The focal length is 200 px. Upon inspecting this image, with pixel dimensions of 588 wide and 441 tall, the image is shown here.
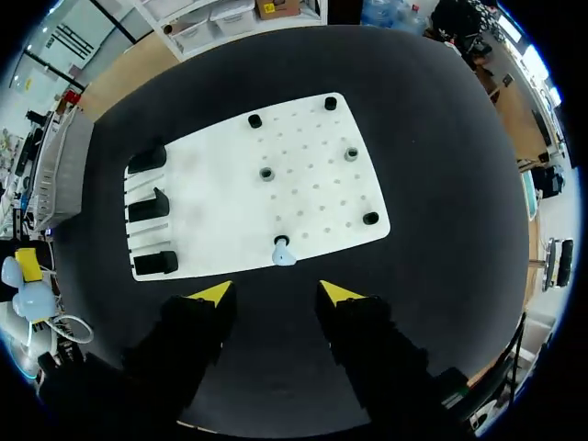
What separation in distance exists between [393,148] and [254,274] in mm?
189

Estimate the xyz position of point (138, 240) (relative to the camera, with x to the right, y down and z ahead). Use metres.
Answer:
(-0.178, 0.032, 0.190)

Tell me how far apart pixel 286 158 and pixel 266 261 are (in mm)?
96

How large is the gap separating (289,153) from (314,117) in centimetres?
4.9

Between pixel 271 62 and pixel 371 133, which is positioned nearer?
pixel 371 133

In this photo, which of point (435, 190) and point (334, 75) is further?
point (334, 75)

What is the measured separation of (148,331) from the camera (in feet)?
0.607

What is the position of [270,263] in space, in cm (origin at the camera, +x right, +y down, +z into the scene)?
(-1.1, 4.3, 16.9)

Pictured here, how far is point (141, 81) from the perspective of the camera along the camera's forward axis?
227mm

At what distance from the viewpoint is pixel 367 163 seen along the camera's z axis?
0.166 metres

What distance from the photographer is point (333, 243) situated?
16.4 centimetres

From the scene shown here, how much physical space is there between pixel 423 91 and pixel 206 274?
0.349 metres

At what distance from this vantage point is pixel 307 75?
7.53 inches

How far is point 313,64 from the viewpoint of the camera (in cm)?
19.2

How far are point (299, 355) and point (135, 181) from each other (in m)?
0.285

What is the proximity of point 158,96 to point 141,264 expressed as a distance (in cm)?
25.7

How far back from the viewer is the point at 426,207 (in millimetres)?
160

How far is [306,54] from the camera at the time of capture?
7.69 inches

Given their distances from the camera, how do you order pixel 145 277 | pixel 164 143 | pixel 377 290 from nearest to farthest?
pixel 377 290
pixel 145 277
pixel 164 143

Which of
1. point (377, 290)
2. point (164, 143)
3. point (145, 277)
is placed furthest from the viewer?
point (164, 143)

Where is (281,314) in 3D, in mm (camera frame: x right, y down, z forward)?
(-1, 96, 169)

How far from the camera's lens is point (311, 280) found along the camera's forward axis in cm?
16.9

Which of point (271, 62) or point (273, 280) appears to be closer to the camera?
point (273, 280)
